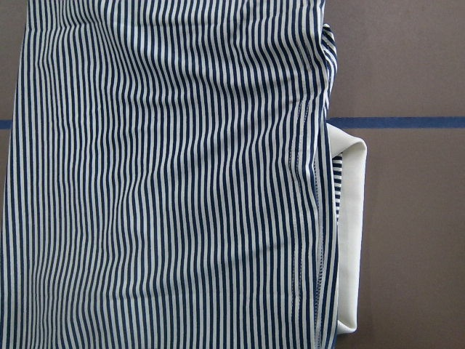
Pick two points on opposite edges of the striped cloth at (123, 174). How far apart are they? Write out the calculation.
Actual span ≈ 31.7 cm
Edges: (6, 174), (332, 174)
Span in pixels = 332 - 6 = 326 px
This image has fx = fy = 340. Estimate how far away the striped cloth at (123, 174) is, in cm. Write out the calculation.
Depth = focal length · actual span / span in pixels = 340 · 31.7 / 326 = 33.1 cm
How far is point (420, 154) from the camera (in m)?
0.288
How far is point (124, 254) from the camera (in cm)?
31.3
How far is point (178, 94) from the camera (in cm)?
30.7
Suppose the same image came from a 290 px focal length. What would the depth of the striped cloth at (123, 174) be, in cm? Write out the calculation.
Depth = focal length · actual span / span in pixels = 290 · 31.7 / 326 = 28.2 cm
